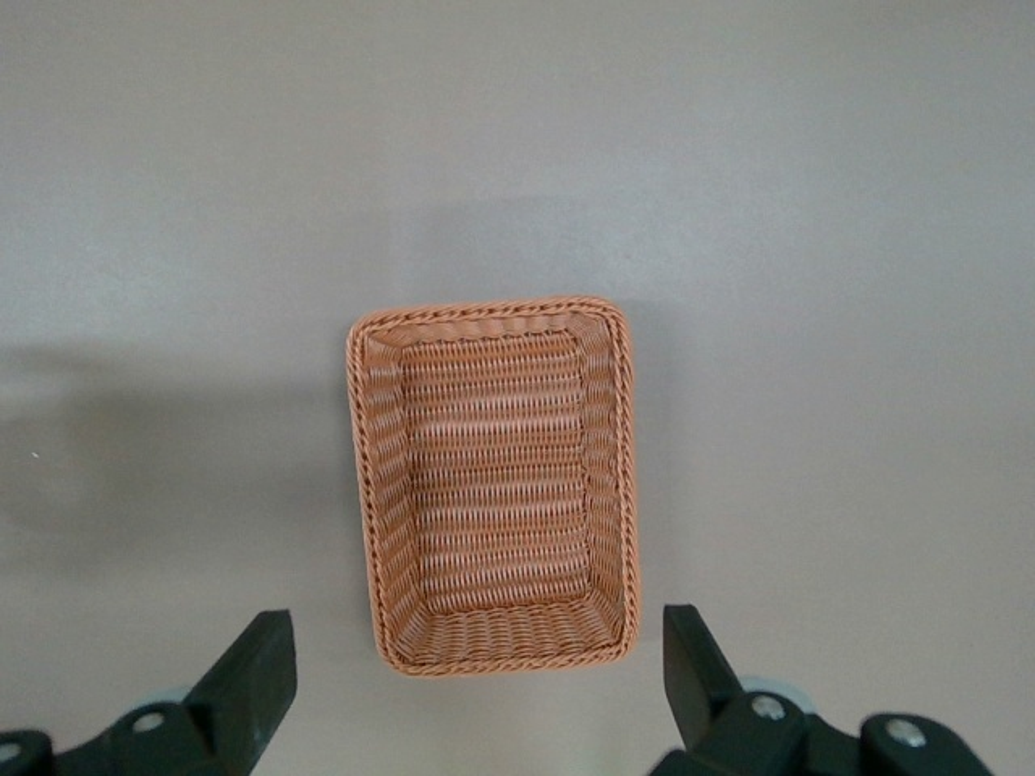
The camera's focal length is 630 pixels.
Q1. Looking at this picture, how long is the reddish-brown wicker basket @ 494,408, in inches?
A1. About 13.3 in.

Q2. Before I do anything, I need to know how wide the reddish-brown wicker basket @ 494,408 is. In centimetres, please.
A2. About 24.1 cm.

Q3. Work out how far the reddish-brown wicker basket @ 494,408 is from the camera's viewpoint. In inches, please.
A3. About 23.7 in.

